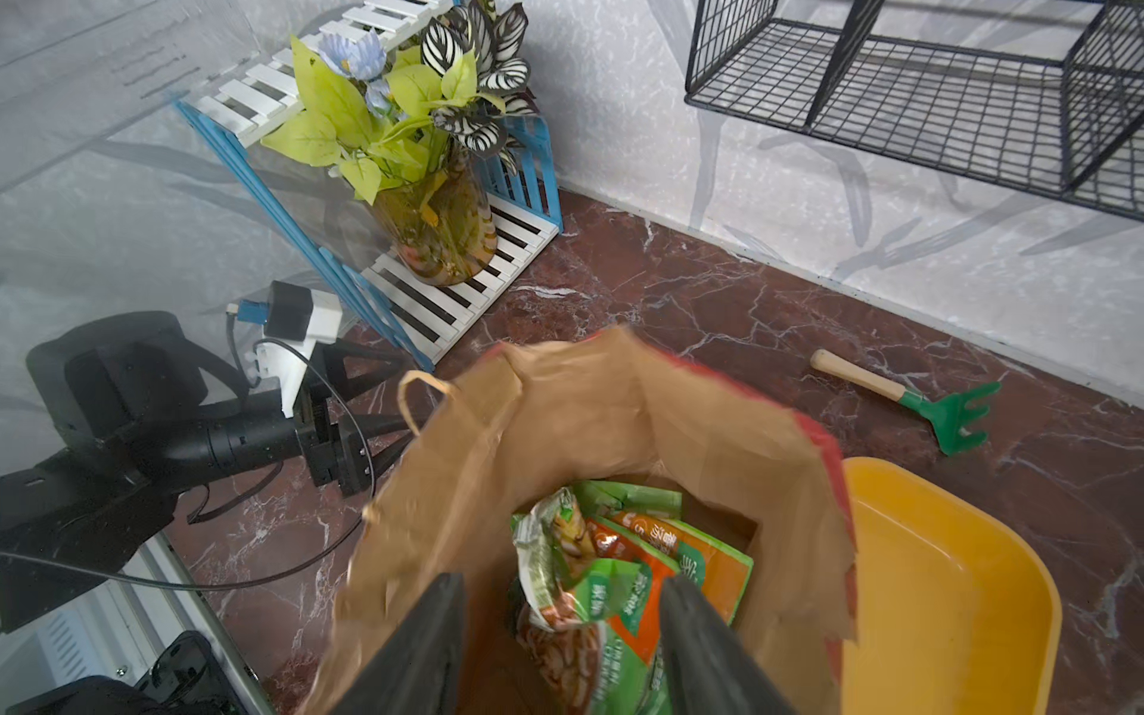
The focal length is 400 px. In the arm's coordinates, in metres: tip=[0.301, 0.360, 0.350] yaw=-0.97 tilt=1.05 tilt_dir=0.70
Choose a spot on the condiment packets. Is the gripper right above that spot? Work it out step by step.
Condiment packets: pixel (626, 594)
Going straight down, the gripper lands at: (607, 620)
Offset right in the picture ≈ 0.013 m
Offset up in the picture ≈ 0.013 m
Picture right, in the arm's axes = (cos(yaw), sin(yaw)) = (cos(-0.97), sin(-0.97)) = (0.565, -0.825)
Picture up, in the arm's axes = (-sin(yaw), cos(yaw)) = (0.825, 0.565)
Move = offset right × picture right + offset up × picture up = 0.013 × (0.565, -0.825) + 0.013 × (0.825, 0.565) = (0.018, -0.003) m
Goal = tip + move = (0.301, 0.360) + (0.018, -0.003) = (0.319, 0.357) m
Distance to move = √(0.018² + (-0.003)²) = 0.018 m
Lined up (within 0.02 m)? 0.018 < 0.02, so yes
